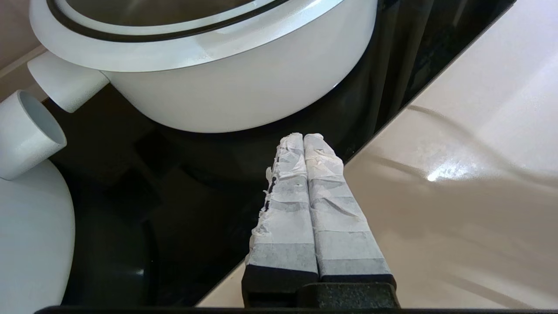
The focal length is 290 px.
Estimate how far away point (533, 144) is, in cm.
23.5
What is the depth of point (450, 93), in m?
0.269
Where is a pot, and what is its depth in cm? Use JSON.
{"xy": [218, 70], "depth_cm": 20.8}
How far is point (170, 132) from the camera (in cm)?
30.7
